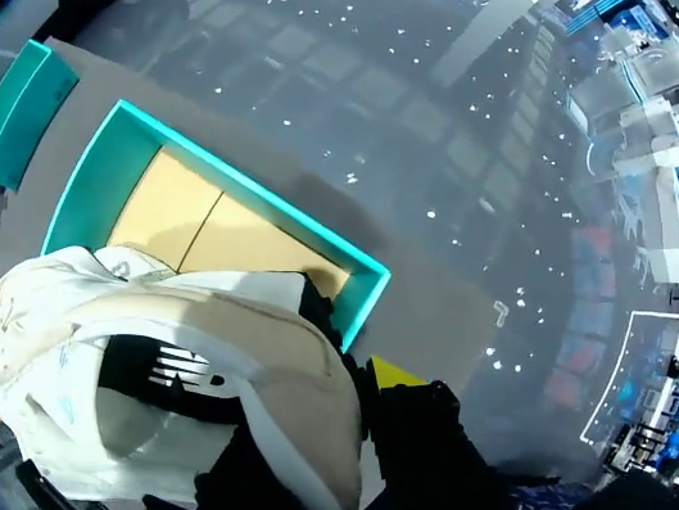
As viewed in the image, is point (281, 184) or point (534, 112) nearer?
point (281, 184)

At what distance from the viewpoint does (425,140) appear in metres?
0.411

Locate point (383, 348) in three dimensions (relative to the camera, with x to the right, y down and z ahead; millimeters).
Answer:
(64, 139, 384)

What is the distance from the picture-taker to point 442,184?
411 millimetres

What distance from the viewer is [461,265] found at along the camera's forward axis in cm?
41.1

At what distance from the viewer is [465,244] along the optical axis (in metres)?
0.413

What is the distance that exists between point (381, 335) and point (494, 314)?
216 millimetres

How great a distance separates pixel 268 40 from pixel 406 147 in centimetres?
32.7

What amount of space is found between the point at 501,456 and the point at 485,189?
600 millimetres

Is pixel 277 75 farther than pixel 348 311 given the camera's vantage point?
Yes

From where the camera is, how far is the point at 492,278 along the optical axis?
42.0cm

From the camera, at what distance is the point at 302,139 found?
379 mm

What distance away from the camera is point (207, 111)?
1.169 ft

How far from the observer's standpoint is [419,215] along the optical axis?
40.2cm

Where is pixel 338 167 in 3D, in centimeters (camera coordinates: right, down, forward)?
(-0.2, -12.8, 38.5)

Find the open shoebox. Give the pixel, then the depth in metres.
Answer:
[234,216], 0.351 metres

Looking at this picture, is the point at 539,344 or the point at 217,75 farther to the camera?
the point at 539,344

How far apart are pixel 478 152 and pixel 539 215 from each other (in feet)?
0.636
